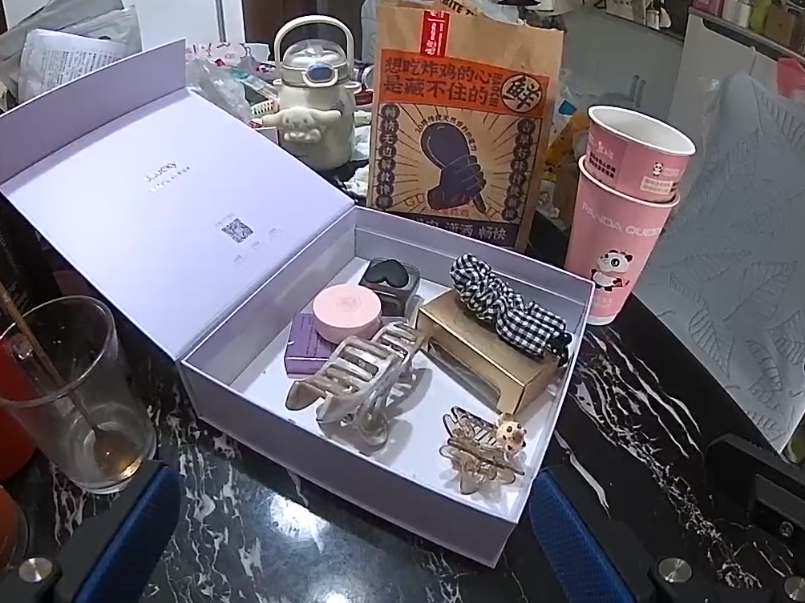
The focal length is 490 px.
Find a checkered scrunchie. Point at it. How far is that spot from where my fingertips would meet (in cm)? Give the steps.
Where the fingertips would meet: at (350, 460), depth ≈ 13.1 cm
Checkered scrunchie: at (519, 323), depth ≈ 31.4 cm
Ahead = object depth − fingertip depth = 31.4 − 13.1 = 18.3 cm
Right of the fingertips ≈ 11.2 cm
Down from the fingertips ≈ -4.1 cm
Total distance = √(ahead² + right² + down²) = √(18.3² + 11.2² + (-4.1)²) = 21.8 cm
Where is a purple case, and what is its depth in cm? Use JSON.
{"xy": [310, 351], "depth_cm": 35.3}
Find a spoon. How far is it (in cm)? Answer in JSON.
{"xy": [119, 456], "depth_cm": 27.1}
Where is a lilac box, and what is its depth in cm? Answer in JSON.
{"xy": [203, 229], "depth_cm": 35.0}
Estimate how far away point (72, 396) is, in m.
0.220
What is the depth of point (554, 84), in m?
0.331
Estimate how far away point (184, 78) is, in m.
0.427
